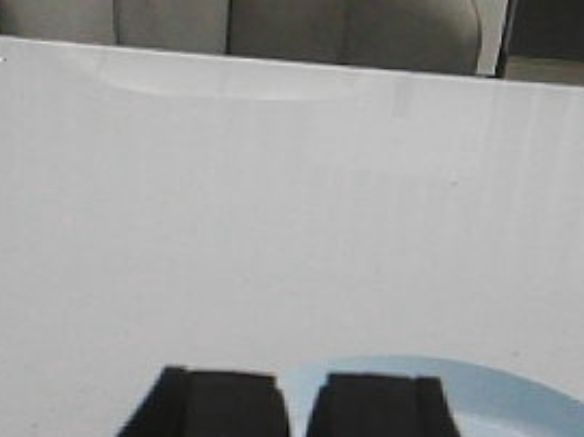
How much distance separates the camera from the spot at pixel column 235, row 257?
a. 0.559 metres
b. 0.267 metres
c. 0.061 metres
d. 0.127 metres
a. 0.559 metres
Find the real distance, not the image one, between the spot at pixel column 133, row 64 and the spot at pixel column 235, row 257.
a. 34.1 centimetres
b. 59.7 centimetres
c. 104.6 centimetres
a. 34.1 centimetres
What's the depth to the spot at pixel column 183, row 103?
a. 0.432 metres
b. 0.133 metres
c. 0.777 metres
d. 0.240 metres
c. 0.777 metres
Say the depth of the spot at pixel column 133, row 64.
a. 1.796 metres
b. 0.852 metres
b. 0.852 metres
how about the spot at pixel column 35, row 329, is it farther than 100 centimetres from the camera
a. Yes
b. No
b. No
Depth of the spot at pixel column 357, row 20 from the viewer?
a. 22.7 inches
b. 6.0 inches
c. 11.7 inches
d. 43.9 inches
d. 43.9 inches
